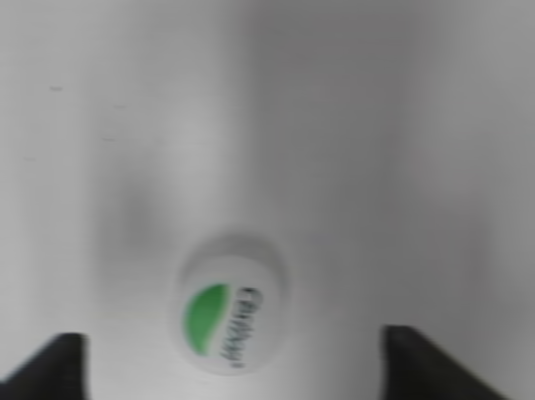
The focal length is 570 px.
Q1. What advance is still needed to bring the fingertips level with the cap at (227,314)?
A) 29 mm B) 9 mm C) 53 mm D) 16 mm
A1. A

